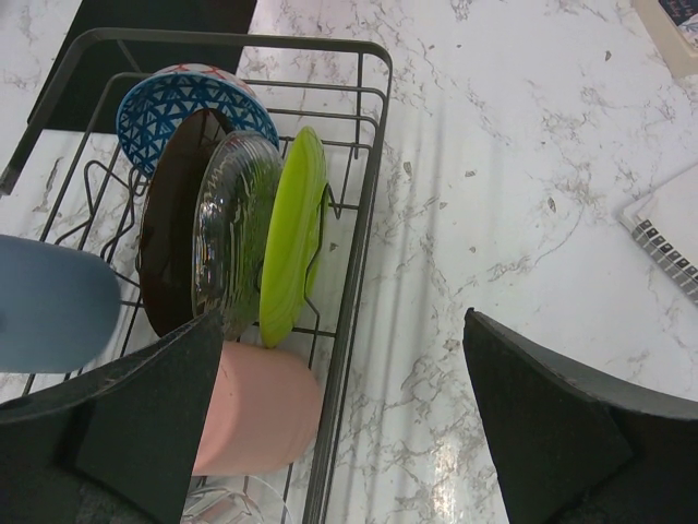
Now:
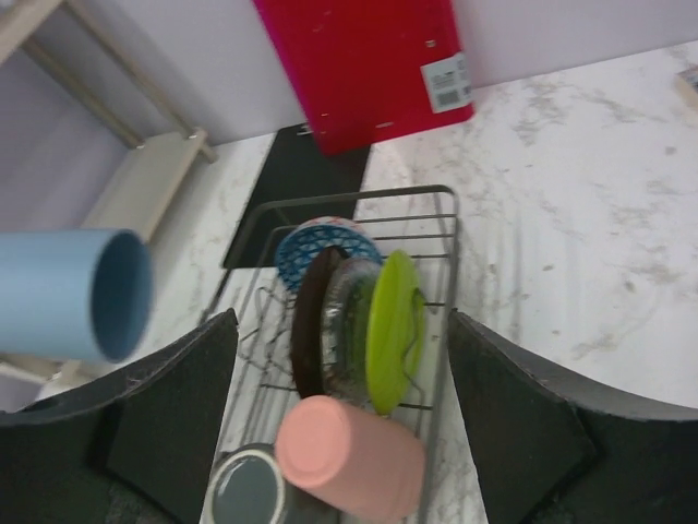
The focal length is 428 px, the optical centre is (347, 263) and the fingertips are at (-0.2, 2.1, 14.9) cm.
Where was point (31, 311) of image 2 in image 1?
out of view
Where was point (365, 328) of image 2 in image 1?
[264, 238]
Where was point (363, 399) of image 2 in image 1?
[244, 323]
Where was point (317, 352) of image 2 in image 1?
[187, 264]
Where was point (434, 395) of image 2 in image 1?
[337, 320]
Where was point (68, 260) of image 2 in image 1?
out of view
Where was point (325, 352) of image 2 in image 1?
[198, 265]
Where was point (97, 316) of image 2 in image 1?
out of view
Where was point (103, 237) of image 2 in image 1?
out of view
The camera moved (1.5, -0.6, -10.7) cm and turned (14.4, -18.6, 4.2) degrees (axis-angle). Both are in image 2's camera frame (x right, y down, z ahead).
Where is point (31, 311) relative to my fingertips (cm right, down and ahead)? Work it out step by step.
Same point in image 1: out of view, so can't triangulate
Depth by eye ≈ 20.8 cm
Right of the camera ≈ -15.6 cm
Down from the camera ≈ 2.4 cm
Offset = (right, down, depth) − fingertips = (-15.6, 2.4, 20.8) − (-0.2, 2.1, 14.9) = (-15.4, 0.3, 5.9) cm
Would closing now pinch that exact spot? no
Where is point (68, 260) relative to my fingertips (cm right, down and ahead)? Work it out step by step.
Same point in image 1: out of view, so can't triangulate
Depth by eye ≈ 21.3 cm
Right of the camera ≈ -14.1 cm
Down from the camera ≈ -0.1 cm
Offset = (right, down, depth) − fingertips = (-14.1, -0.1, 21.3) − (-0.2, 2.1, 14.9) = (-13.9, -2.2, 6.4) cm
Would closing now pinch that exact spot? no
